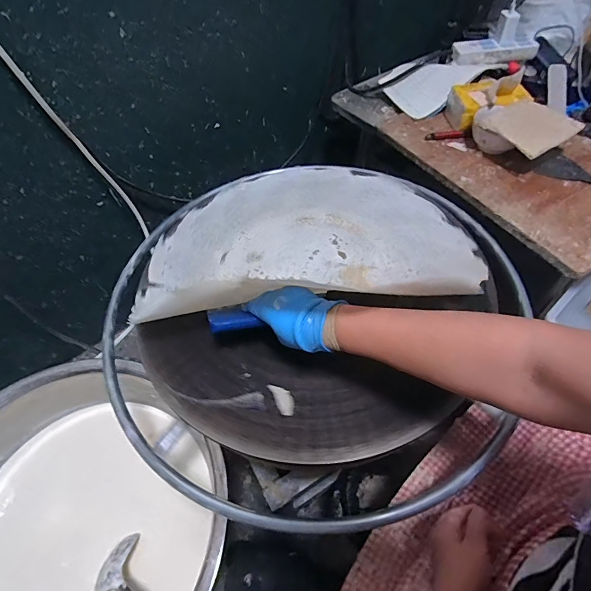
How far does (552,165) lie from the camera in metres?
0.800

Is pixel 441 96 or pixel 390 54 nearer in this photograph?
pixel 441 96

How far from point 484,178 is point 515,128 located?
110mm

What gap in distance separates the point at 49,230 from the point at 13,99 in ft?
0.985

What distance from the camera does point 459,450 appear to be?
0.590 m

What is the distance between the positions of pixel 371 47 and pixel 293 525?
1.296 meters

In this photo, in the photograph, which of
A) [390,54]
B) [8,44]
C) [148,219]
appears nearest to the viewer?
[8,44]

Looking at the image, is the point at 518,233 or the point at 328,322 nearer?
the point at 328,322

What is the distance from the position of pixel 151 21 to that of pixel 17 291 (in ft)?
2.304

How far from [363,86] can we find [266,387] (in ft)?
3.200

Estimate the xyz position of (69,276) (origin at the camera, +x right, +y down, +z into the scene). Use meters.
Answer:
(-0.612, -0.051, 1.022)

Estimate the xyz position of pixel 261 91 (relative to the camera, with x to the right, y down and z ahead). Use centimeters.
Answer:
(-9.2, -55.5, 102.3)

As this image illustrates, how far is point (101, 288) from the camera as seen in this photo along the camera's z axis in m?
1.106

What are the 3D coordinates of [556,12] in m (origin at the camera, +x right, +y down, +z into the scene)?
(0.713, -0.774, 1.031)

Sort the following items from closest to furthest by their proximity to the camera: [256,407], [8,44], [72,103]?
1. [256,407]
2. [8,44]
3. [72,103]

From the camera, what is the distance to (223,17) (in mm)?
841

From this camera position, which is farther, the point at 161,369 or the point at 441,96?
the point at 441,96

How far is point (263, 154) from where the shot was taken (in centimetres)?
115.9

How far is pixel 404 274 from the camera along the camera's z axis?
0.617m

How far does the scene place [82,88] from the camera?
29.83 inches

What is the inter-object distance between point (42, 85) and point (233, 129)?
1.489 feet

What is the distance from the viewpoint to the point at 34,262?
932 millimetres

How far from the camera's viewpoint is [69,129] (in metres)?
0.780
